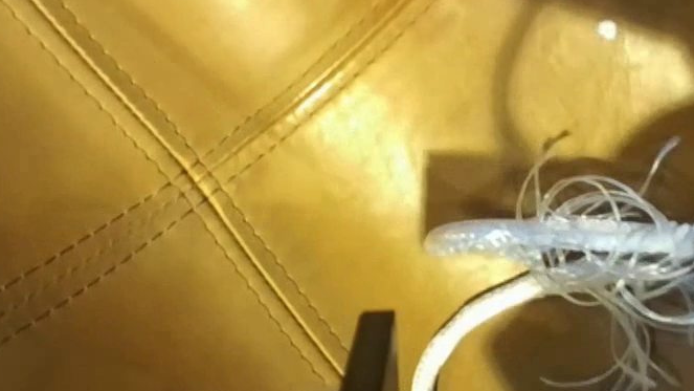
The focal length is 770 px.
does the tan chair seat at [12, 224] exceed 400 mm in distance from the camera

no

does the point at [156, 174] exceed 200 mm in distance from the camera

yes

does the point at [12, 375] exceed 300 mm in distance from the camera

no

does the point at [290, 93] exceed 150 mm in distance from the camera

yes

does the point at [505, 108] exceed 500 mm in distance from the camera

no

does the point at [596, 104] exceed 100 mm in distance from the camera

yes

